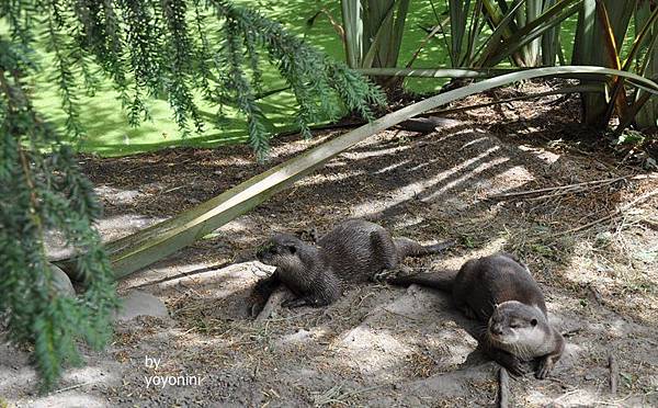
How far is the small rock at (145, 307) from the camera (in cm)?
352.7
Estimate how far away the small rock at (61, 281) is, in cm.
315.1
